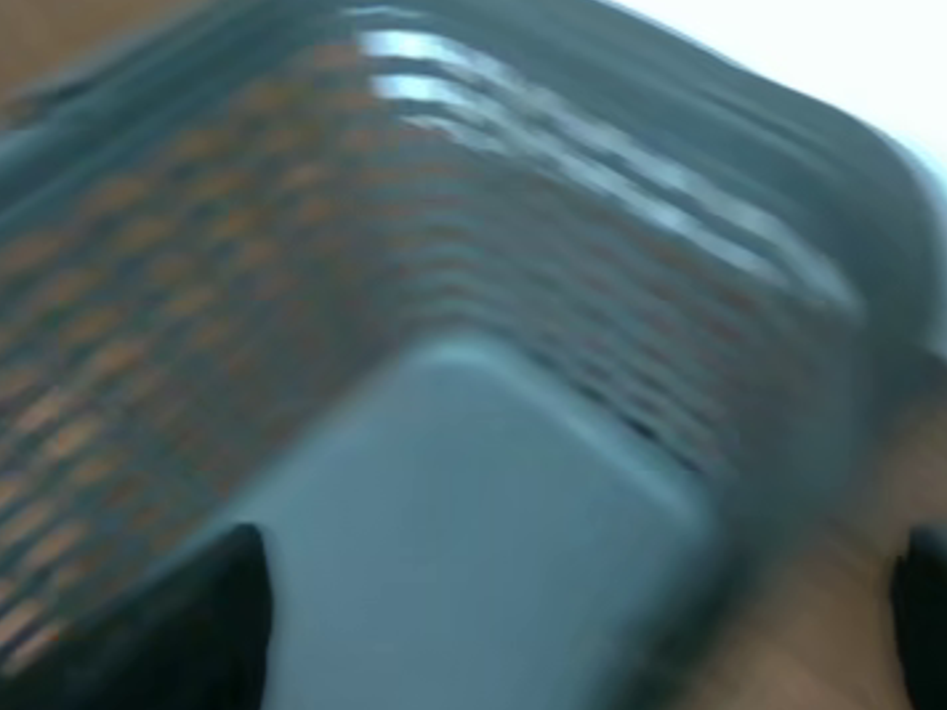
gripper lateral delta to the basket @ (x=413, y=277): 9.1 centimetres left
fingertip approach offset of the basket: 36.7 centimetres
